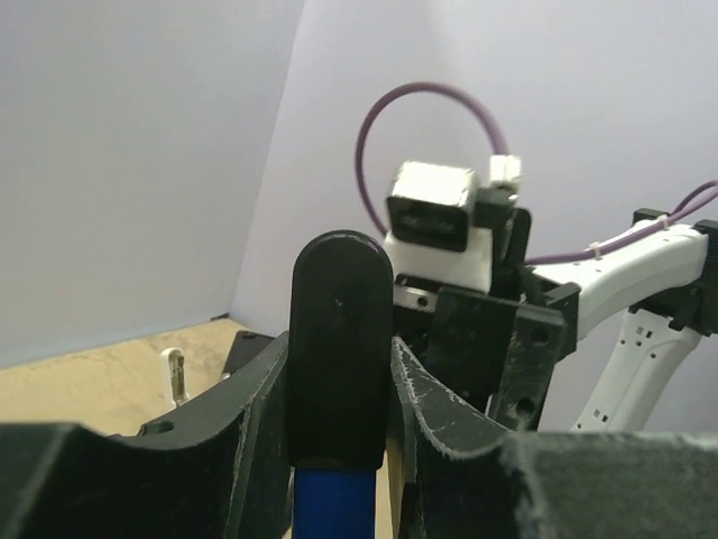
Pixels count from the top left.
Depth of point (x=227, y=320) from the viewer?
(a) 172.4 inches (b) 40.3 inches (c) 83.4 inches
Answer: b
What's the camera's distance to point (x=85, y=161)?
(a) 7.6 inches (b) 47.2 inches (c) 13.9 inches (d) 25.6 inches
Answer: d
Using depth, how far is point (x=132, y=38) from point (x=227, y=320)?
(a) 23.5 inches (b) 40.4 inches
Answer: a
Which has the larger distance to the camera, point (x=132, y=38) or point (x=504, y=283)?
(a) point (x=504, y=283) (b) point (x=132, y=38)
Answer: b
